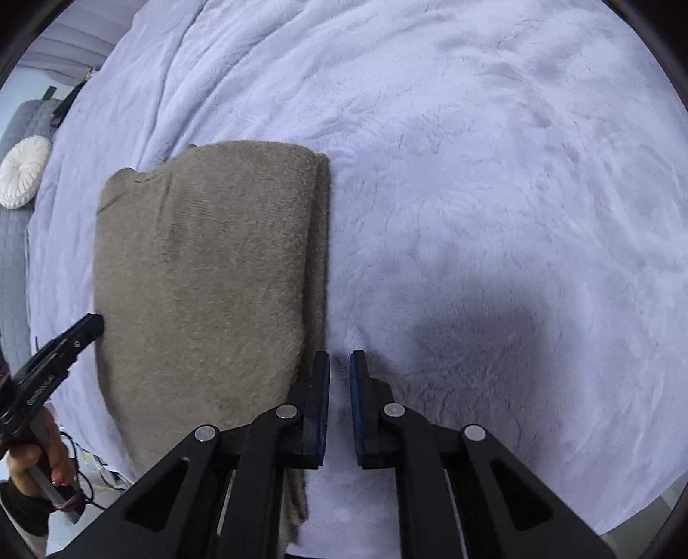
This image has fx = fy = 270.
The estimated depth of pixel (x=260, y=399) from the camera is 11.9 cm.
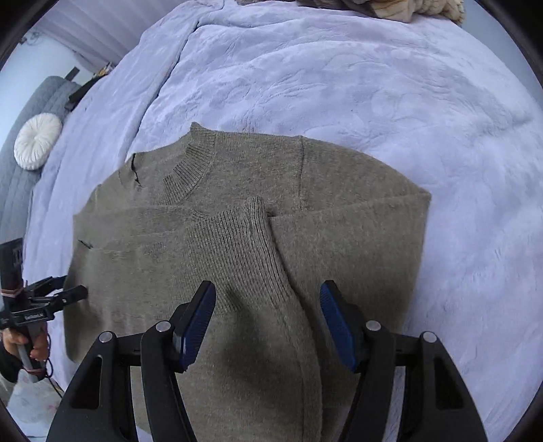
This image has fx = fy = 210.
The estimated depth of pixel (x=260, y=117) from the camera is 17.8 cm.
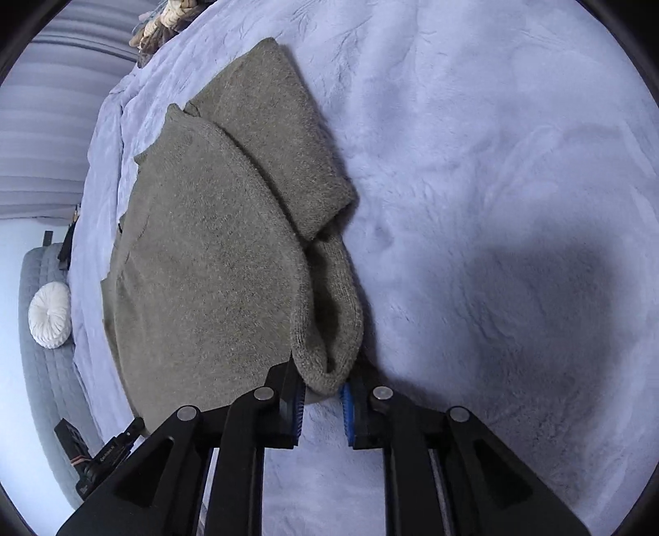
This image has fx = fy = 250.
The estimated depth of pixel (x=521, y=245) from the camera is 6.9 cm.
